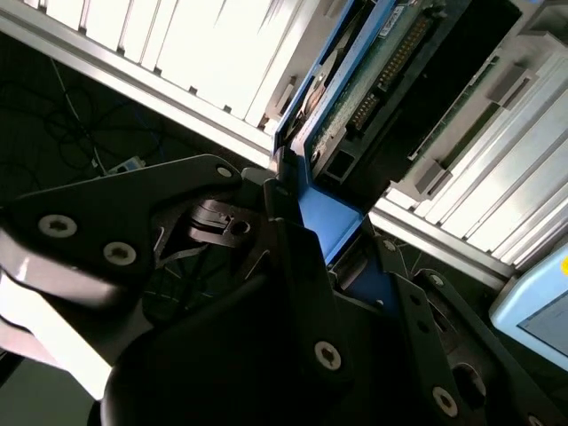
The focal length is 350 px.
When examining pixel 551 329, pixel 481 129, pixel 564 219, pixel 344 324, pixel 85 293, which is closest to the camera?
pixel 85 293

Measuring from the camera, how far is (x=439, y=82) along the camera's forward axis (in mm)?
109

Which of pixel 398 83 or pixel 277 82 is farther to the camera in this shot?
pixel 277 82

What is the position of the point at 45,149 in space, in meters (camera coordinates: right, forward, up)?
(-0.887, 1.300, 0.231)

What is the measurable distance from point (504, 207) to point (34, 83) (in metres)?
1.437

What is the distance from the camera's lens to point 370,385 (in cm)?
7.3

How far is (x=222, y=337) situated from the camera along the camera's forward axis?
2.68 inches

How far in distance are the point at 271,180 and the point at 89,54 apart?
13.35 inches

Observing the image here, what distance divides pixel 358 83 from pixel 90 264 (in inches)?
4.34

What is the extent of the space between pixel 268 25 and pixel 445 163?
0.227 meters

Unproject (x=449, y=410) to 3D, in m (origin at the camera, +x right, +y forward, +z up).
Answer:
(0.033, 0.069, -0.040)

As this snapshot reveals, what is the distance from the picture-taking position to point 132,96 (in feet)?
1.214

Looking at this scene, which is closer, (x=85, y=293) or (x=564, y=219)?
(x=85, y=293)

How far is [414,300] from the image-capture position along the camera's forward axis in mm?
99

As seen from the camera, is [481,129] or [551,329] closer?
[481,129]

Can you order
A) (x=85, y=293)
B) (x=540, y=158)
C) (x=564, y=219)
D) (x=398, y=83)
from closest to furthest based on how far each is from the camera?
(x=85, y=293) < (x=398, y=83) < (x=540, y=158) < (x=564, y=219)

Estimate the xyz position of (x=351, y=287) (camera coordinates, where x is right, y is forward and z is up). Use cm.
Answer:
(2.4, 12.2, -2.6)

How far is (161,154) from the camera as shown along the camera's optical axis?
4.239 ft

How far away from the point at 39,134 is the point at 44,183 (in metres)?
0.194

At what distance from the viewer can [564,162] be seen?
0.376 metres

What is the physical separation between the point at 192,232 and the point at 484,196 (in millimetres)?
393

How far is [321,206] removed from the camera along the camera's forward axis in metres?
0.129

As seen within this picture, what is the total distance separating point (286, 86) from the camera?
0.345m
